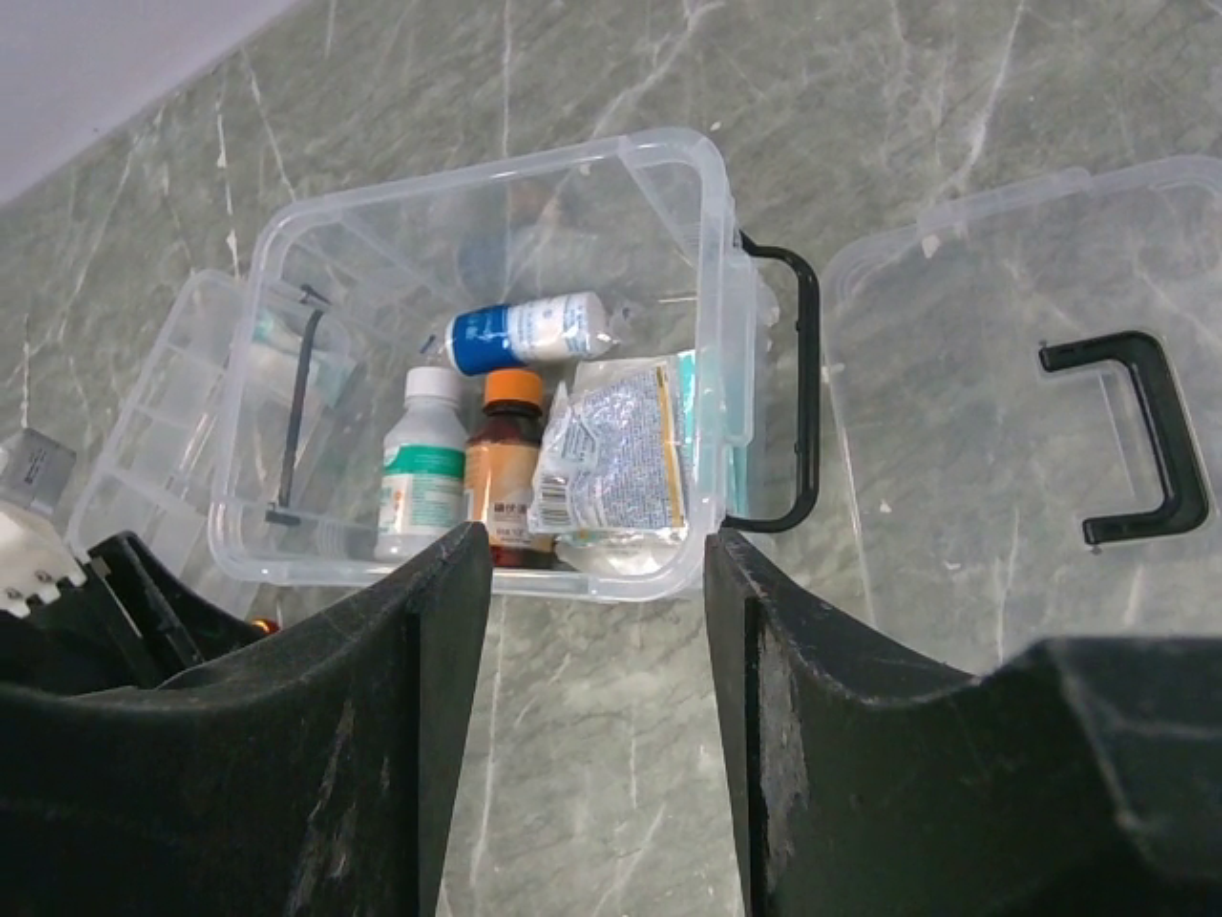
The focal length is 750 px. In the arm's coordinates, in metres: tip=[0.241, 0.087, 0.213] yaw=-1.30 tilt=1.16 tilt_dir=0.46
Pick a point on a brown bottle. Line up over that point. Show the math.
Brown bottle: at (506, 467)
Spot straight below the gripper: (802, 592)
Offset right in the image ≈ -0.125 m
Offset up in the image ≈ 0.059 m
Image right, in the arm's axes = (cos(yaw), sin(yaw)) = (cos(-1.30), sin(-1.30)) = (0.267, -0.964)
Image up, in the arm's axes = (-sin(yaw), cos(yaw)) = (0.964, 0.267)
Move = offset right * image right + offset up * image up = -0.125 * (0.267, -0.964) + 0.059 * (0.964, 0.267) = (0.024, 0.136) m
Target = tip + move = (0.241, 0.087) + (0.024, 0.136) = (0.265, 0.223) m
Length of the move = sqrt(0.024^2 + 0.136^2) = 0.138 m
Lined up before the move (within 0.02 m)? 0.138 >= 0.02, so no
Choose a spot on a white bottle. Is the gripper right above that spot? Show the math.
White bottle: at (424, 467)
Spot straight below the gripper: (802, 592)
Offset right in the image ≈ -0.171 m
Offset up in the image ≈ 0.062 m
Image right, in the arm's axes = (cos(yaw), sin(yaw)) = (cos(-1.30), sin(-1.30)) = (0.267, -0.964)
Image up, in the arm's axes = (-sin(yaw), cos(yaw)) = (0.964, 0.267)
Move = offset right * image right + offset up * image up = -0.171 * (0.267, -0.964) + 0.062 * (0.964, 0.267) = (0.014, 0.181) m
Target = tip + move = (0.241, 0.087) + (0.014, 0.181) = (0.255, 0.268) m
Length of the move = sqrt(0.014^2 + 0.181^2) = 0.182 m
Lined up (within 0.02 m)? 0.182 >= 0.02, so no
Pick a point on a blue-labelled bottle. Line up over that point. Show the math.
Blue-labelled bottle: at (526, 327)
Spot straight below the gripper: (802, 592)
Offset right in the image ≈ -0.123 m
Offset up in the image ≈ 0.132 m
Image right, in the arm's axes = (cos(yaw), sin(yaw)) = (cos(-1.30), sin(-1.30)) = (0.267, -0.964)
Image up, in the arm's axes = (-sin(yaw), cos(yaw)) = (0.964, 0.267)
Move = offset right * image right + offset up * image up = -0.123 * (0.267, -0.964) + 0.132 * (0.964, 0.267) = (0.094, 0.154) m
Target = tip + move = (0.241, 0.087) + (0.094, 0.154) = (0.335, 0.241) m
Length of the move = sqrt(0.094^2 + 0.154^2) = 0.180 m
Lined up before the move (within 0.02 m)? 0.180 >= 0.02, so no
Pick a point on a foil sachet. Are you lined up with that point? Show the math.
Foil sachet: at (615, 453)
Spot straight below the gripper: (802, 592)
Offset right in the image ≈ -0.068 m
Offset up in the image ≈ 0.058 m
Image right, in the arm's axes = (cos(yaw), sin(yaw)) = (cos(-1.30), sin(-1.30)) = (0.267, -0.964)
Image up, in the arm's axes = (-sin(yaw), cos(yaw)) = (0.964, 0.267)
Move = offset right * image right + offset up * image up = -0.068 * (0.267, -0.964) + 0.058 * (0.964, 0.267) = (0.038, 0.081) m
Target = tip + move = (0.241, 0.087) + (0.038, 0.081) = (0.279, 0.168) m
Length of the move = sqrt(0.038^2 + 0.081^2) = 0.089 m
Lined up (within 0.02 m)? 0.089 >= 0.02, so no
